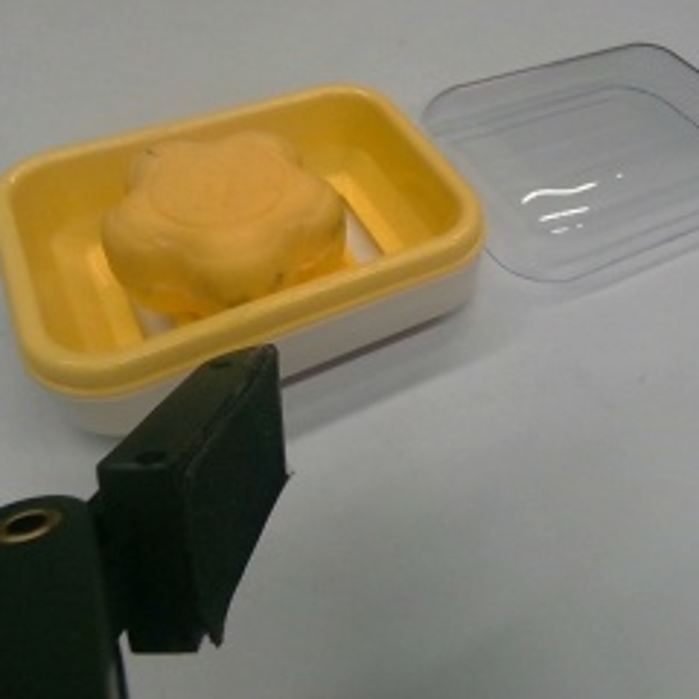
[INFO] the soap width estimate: 61 millimetres
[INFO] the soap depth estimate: 163 millimetres
